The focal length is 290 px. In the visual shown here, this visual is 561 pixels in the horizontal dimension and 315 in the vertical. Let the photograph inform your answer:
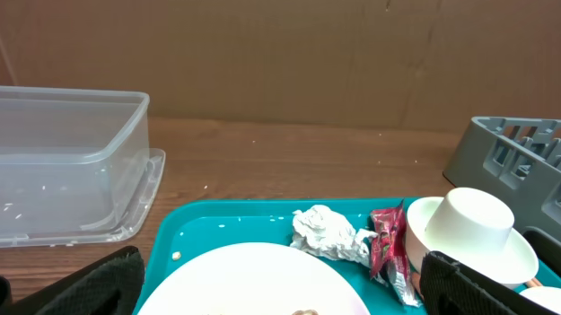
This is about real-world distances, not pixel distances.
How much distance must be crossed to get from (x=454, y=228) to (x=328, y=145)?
30.4cm

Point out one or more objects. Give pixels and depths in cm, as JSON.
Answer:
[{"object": "tub", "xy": [68, 163], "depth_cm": 25.2}, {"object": "wrapper", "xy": [389, 250], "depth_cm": 27.0}, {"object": "cup", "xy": [470, 228], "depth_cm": 25.6}, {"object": "paper ball", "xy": [327, 232], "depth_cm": 30.1}]

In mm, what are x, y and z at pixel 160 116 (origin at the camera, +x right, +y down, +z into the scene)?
(-245, -84, 595)

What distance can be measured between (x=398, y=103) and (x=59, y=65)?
66.5cm

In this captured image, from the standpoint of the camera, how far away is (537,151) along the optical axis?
48.9cm

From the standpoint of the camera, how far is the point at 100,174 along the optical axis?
10.65 inches

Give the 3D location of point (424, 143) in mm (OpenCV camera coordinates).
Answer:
(296, -30, 596)

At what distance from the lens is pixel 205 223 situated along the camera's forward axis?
339 millimetres

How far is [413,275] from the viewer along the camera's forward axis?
0.28 meters

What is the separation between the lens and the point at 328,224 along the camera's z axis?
1.009 ft

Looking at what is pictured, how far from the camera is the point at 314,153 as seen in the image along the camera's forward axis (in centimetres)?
51.8

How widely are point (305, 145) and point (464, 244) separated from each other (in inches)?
12.63

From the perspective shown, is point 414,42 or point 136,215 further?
point 414,42

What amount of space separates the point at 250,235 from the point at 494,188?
33.6cm

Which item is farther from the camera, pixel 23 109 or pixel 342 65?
pixel 342 65

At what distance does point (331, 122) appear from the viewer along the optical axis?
0.63m

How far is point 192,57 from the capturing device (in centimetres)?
54.5
